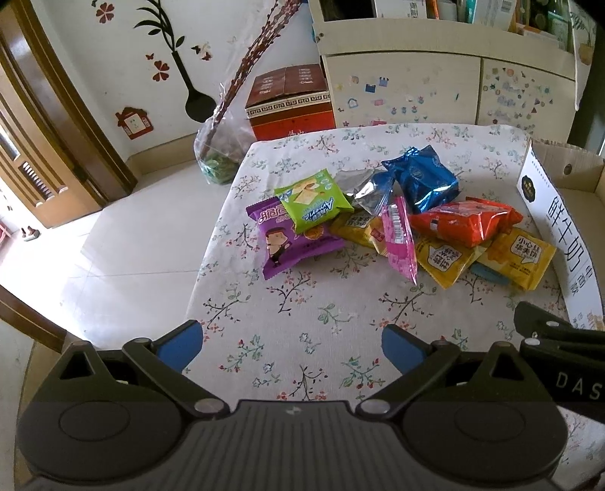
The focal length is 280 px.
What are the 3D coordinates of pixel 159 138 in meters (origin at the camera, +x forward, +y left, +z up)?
(1.030, 0.577, 0.522)

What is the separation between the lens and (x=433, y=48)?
0.307 meters

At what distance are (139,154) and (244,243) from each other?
107.1 cm

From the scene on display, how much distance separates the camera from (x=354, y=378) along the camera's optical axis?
23.3 cm

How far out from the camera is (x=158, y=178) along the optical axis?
1.113m

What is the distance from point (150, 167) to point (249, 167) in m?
0.942

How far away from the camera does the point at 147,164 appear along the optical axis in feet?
3.708

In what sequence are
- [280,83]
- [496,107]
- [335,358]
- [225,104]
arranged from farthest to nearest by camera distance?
[225,104], [280,83], [496,107], [335,358]

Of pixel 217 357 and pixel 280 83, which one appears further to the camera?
pixel 280 83

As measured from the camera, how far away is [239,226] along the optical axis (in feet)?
1.260

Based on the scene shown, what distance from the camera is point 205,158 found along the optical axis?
87.2cm

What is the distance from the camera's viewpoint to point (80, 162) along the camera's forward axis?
0.947 metres

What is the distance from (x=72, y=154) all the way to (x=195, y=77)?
673 millimetres

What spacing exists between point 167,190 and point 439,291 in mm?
1050

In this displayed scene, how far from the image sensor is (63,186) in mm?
1005

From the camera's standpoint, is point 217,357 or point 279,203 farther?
point 279,203

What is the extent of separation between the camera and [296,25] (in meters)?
0.627

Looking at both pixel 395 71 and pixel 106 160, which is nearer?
pixel 395 71

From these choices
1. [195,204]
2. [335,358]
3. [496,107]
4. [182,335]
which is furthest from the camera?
[195,204]

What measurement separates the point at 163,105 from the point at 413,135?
950mm

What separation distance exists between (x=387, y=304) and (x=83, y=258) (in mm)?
1225

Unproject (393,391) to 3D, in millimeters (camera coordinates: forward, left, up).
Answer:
(66, -27, -35)

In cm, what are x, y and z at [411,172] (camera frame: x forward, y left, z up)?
(28.7, -13.2, 9.8)
